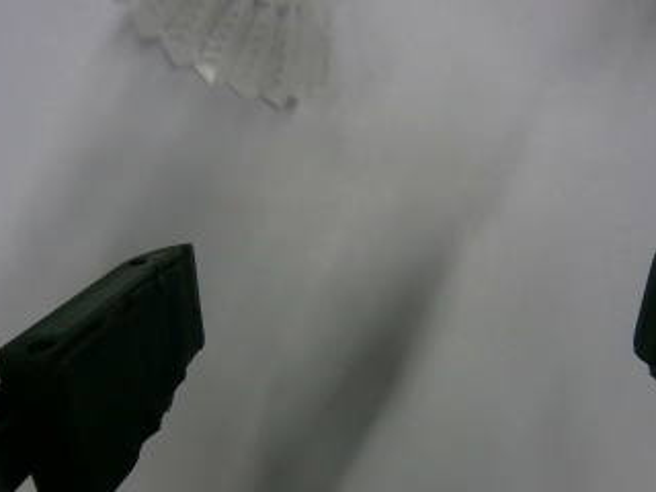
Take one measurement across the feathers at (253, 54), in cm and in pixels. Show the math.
Real span ≈ 5.5 cm
Edges: (167, 54), (329, 54)
Span in pixels = 329 - 167 = 162 px
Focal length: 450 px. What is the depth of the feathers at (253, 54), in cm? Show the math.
Distance from the camera = focal length × real span / span in pixels = 450 × 5.5 / 162 = 15.3 cm
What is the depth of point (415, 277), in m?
0.160
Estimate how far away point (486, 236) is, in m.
0.163
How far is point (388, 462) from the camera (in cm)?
16.0
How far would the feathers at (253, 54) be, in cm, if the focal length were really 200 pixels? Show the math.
Distance from the camera = focal length × real span / span in pixels = 200 × 5.5 / 162 = 6.8 cm
